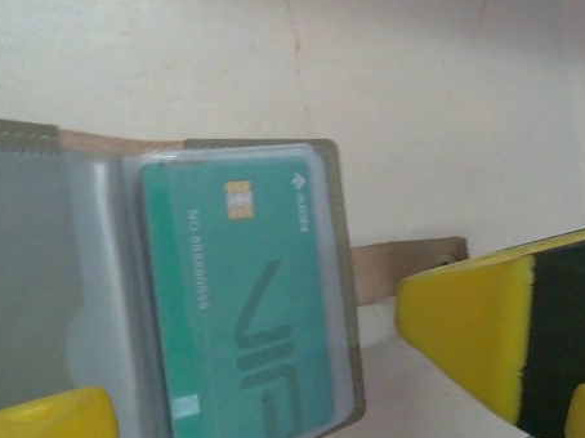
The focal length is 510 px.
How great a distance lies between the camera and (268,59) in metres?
0.176

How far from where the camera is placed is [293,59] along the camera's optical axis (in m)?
0.182

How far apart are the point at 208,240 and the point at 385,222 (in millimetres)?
85

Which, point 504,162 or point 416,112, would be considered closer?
point 416,112

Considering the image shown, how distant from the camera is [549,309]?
0.320 feet

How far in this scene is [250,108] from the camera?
0.170 m

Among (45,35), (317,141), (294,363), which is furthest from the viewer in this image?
(317,141)

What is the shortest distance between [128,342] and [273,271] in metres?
0.047

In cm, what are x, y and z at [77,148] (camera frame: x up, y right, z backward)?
(1.8, -5.6, -13.8)

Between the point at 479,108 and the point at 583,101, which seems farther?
the point at 583,101

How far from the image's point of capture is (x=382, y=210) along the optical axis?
8.01 inches

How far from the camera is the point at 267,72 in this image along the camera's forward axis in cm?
17.5

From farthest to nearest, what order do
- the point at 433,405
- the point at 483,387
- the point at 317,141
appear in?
the point at 433,405 → the point at 317,141 → the point at 483,387

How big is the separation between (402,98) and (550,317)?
139 millimetres

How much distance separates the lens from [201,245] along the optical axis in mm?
145

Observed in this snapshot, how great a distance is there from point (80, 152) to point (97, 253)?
0.028 metres

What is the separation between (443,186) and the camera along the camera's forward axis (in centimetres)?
22.9

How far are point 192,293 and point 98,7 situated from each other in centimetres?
8.3

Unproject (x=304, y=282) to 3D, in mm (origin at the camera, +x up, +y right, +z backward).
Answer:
(-21, 4, -166)

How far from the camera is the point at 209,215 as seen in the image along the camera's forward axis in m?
0.147

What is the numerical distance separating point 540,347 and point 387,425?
11.5 centimetres

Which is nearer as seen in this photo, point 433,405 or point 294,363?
point 294,363

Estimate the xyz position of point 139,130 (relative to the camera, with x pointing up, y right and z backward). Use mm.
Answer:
(25, -43, -148)
